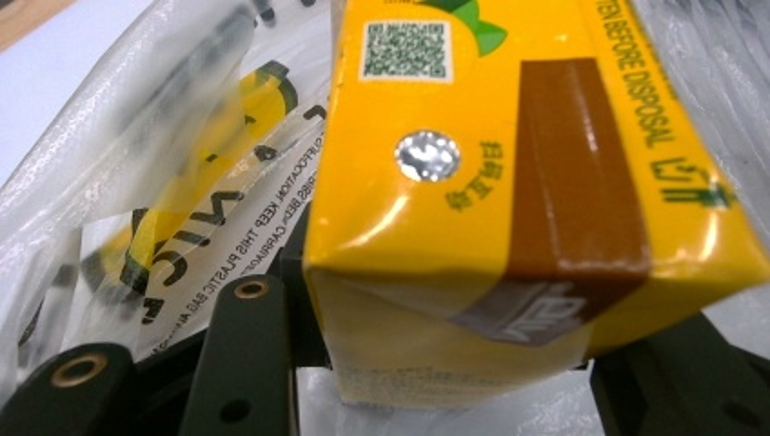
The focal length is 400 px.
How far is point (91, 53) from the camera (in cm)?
19.1
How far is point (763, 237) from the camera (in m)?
0.16
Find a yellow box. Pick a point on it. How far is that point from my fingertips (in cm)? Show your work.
Where the fingertips would meet: pixel (420, 225), depth ≈ 11.2 cm
Yellow box: pixel (496, 267), depth ≈ 4.3 cm
Ahead = object depth − fingertip depth = 4.3 − 11.2 = -6.9 cm
Right of the fingertips ≈ 0.2 cm
Down from the fingertips ≈ 0.4 cm
Straight-line distance = √(ahead² + right² + down²) = √((-6.9)² + 0.2² + 0.4²) = 6.9 cm
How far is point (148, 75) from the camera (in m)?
0.13
